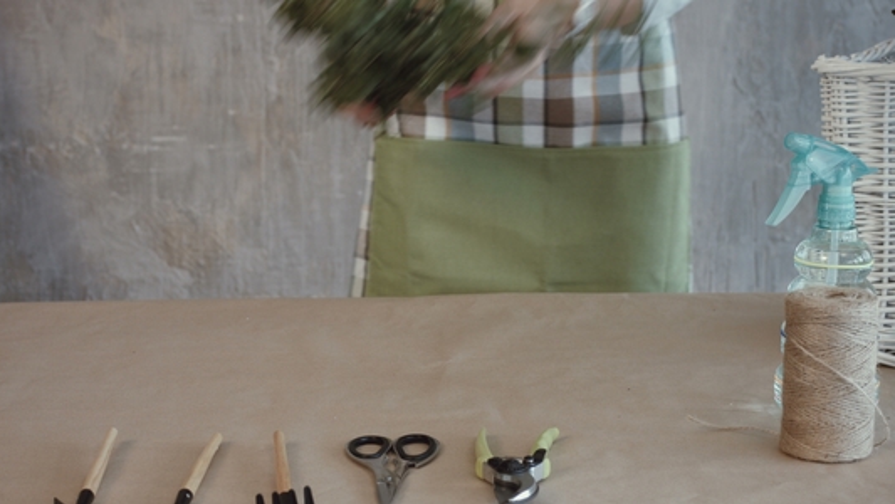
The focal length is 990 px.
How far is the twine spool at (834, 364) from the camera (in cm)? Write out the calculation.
Endpoints: (834, 287), (827, 462)
Real span ≈ 13.6 cm
Span in the image = √((834 - 827)² + (462 - 287)²) = 175 px
Distance from the camera = focal length · real span / span in the image = 990 · 13.6 / 175 = 76.9 cm
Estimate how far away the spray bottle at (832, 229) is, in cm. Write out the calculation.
Endpoints: (793, 132), (793, 291)
Real span ≈ 14.0 cm
Span in the image = 291 - 132 = 159 px
Distance from the camera = focal length · real span / span in the image = 990 · 14.0 / 159 = 87.2 cm
